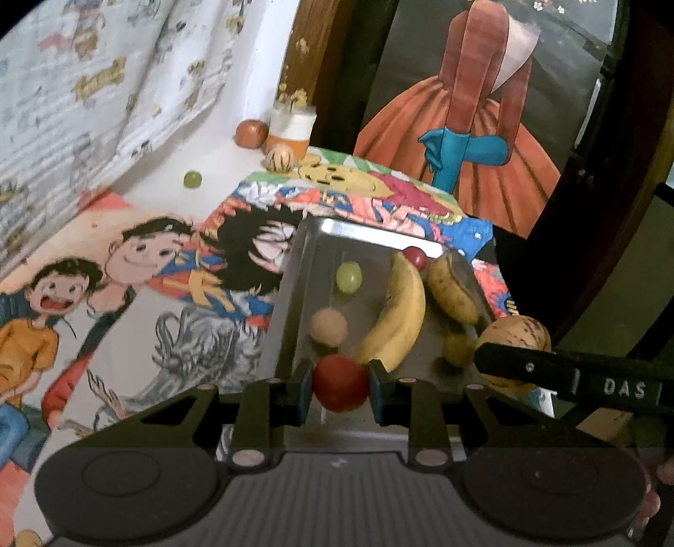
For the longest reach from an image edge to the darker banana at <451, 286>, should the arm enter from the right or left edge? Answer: left
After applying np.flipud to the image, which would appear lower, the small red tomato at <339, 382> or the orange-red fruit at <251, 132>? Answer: the orange-red fruit
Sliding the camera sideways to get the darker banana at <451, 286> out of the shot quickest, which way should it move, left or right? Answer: left
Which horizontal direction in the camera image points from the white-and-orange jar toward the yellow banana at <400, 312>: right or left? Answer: right
